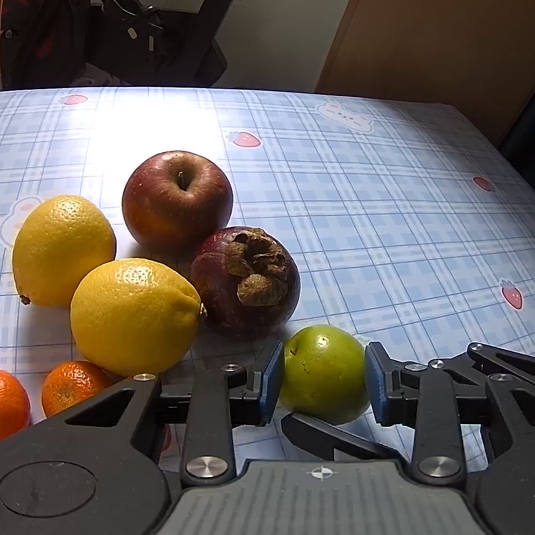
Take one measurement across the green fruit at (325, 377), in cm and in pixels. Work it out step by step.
True span ≈ 4.1 cm
Edges: (322, 420), (330, 325)
Span in the image = sqrt((330 - 322)^2 + (420 - 325)^2) = 95 px
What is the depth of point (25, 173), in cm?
23.5
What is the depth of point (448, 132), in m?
0.490
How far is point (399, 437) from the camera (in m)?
0.209
